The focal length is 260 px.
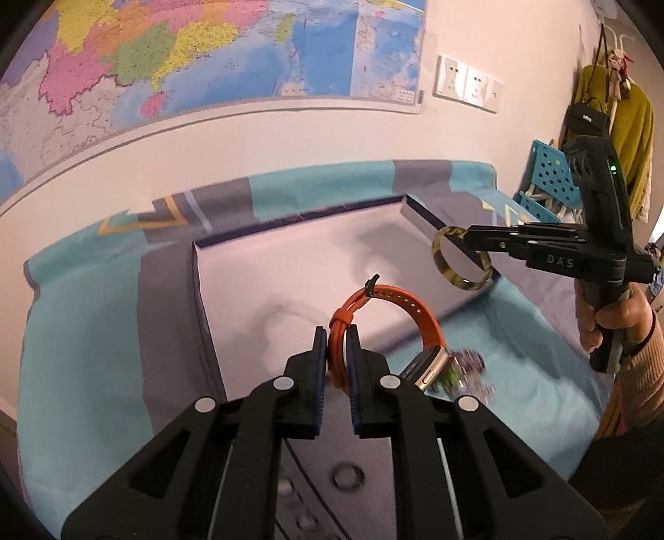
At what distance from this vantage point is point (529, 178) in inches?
27.81

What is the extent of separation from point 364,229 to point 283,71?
0.245 m

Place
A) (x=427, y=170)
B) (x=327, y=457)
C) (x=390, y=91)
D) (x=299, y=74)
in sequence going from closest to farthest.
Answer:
(x=327, y=457), (x=299, y=74), (x=390, y=91), (x=427, y=170)

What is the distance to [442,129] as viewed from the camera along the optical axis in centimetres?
43.6

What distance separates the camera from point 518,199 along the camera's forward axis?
30.03 inches

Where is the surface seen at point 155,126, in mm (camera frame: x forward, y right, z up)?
(224, -225, 178)

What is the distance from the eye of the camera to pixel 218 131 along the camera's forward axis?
0.275 metres

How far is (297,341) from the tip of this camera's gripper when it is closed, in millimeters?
89

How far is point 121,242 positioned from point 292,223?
0.255 metres

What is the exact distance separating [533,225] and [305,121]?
1.049 feet

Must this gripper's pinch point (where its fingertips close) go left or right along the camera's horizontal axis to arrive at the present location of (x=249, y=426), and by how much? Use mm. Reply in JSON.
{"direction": "left", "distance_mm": 21}

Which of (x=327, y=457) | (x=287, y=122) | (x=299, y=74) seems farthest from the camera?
(x=287, y=122)

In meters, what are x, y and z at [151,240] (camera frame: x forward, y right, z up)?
(0.297, -0.262, 0.039)

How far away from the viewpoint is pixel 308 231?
310 millimetres

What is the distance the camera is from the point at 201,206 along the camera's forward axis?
0.310m

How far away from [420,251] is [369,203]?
0.308ft

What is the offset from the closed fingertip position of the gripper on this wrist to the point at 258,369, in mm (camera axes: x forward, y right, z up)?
(56, -60, -46)

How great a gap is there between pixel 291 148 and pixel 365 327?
272mm

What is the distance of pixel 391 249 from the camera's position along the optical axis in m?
0.308

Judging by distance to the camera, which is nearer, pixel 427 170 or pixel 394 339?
pixel 394 339

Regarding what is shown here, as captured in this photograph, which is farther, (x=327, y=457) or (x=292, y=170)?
(x=292, y=170)

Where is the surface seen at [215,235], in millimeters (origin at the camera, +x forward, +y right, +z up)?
(259, -131, 36)

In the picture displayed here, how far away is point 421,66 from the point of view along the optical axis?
0.321m

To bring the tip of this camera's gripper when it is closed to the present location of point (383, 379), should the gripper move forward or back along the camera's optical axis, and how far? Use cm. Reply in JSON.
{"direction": "back", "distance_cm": 5.6}

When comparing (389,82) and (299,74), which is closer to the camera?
(299,74)

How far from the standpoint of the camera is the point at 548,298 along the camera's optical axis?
0.869ft

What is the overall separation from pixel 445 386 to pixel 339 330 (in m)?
0.127
